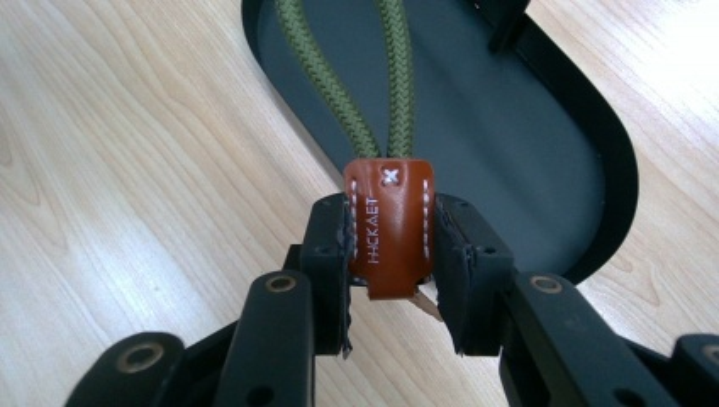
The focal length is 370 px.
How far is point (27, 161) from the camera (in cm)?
26.7
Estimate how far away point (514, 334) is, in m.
0.066
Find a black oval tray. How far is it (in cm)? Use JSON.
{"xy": [523, 139], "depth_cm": 24.6}
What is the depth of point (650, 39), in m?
0.251
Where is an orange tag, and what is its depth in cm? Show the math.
Pixel: (387, 183)
Endpoints: (389, 160), (389, 297)
Size in pixels = 297 − 160 = 137 px
Physical size ≈ 3.2 cm
Depth = focal length × physical size / size in pixels = 370 × 3.2 / 137 = 8.6 cm
